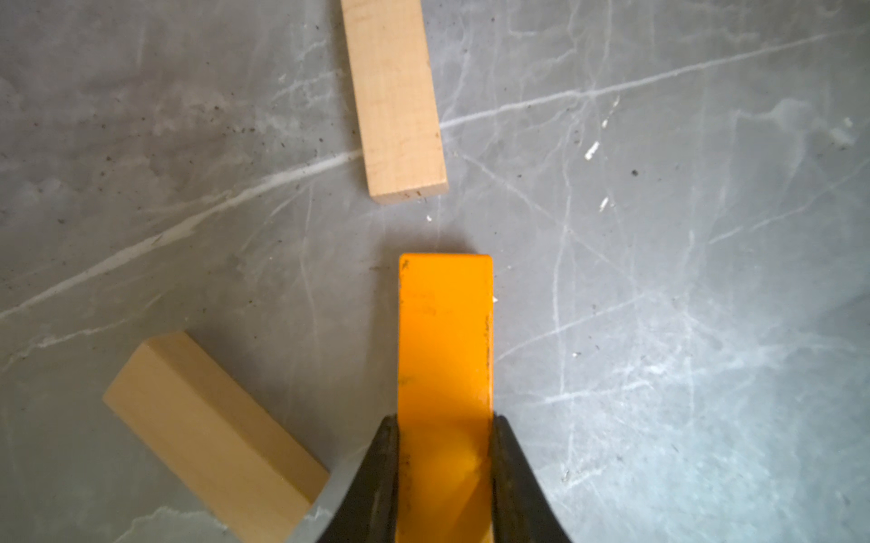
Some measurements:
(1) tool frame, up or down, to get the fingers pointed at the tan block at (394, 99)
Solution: Up
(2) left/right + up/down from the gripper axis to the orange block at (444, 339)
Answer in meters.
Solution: Right 0.002 m / up 0.030 m
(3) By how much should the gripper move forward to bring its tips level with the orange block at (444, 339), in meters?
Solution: 0.006 m
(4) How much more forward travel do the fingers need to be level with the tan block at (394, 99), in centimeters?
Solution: 4.2 cm
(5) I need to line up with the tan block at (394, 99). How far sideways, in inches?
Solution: Left 0.5 in
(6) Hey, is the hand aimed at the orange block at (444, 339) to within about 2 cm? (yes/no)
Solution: No
